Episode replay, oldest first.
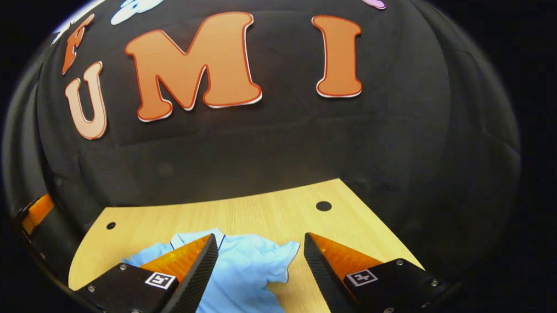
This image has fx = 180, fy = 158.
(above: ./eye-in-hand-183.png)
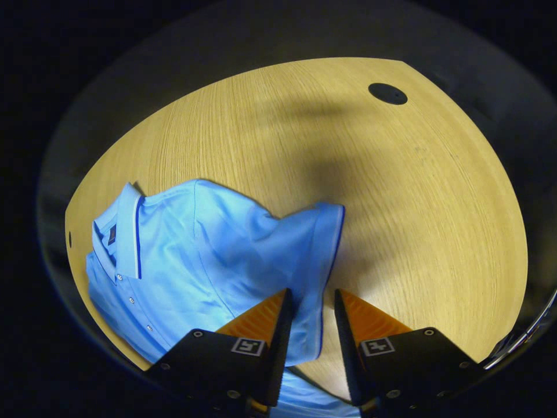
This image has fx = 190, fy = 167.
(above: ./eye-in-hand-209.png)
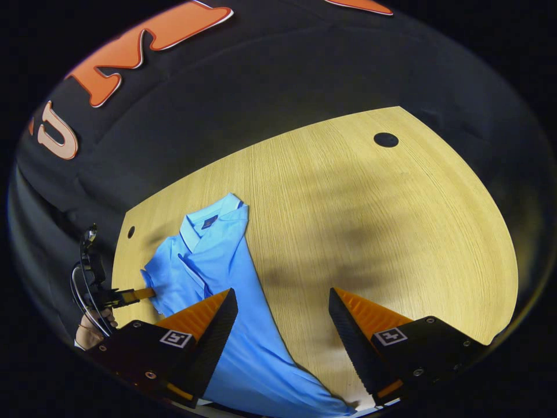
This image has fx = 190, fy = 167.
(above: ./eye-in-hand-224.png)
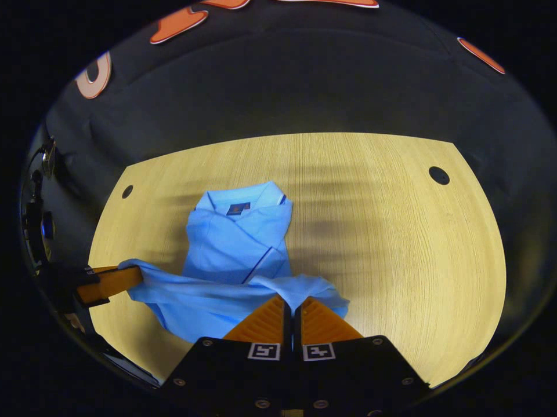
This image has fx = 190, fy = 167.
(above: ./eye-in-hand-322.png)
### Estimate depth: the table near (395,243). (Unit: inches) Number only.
9.7

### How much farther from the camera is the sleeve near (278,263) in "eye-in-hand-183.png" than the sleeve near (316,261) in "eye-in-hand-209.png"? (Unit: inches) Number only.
8.2

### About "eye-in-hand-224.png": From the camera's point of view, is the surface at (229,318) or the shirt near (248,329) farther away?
shirt near (248,329)

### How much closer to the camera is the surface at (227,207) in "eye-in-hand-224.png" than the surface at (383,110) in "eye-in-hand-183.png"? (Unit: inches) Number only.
7.1

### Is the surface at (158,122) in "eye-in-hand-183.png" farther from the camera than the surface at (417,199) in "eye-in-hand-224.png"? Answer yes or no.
yes

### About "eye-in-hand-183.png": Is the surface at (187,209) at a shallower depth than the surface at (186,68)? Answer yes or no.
no

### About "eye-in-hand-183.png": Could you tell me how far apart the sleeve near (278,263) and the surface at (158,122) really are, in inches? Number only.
20.7

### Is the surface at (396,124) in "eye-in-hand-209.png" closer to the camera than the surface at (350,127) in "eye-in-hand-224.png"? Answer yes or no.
yes

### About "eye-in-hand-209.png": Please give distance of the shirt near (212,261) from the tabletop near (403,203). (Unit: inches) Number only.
7.0

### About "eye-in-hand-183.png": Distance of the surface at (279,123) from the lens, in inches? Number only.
19.6

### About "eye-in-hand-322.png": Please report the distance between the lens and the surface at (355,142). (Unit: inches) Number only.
15.5

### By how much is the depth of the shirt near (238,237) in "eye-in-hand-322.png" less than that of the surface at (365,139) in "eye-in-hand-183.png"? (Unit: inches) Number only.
12.2

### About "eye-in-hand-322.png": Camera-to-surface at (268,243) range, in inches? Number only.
11.2

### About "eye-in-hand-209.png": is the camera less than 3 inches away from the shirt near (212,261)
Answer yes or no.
no

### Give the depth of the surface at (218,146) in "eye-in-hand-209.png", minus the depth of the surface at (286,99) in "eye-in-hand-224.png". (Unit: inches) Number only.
-6.9

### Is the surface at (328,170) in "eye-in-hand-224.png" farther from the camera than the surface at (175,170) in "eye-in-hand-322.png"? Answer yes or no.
no

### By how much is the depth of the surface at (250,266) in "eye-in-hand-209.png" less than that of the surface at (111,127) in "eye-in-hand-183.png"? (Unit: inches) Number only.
8.4

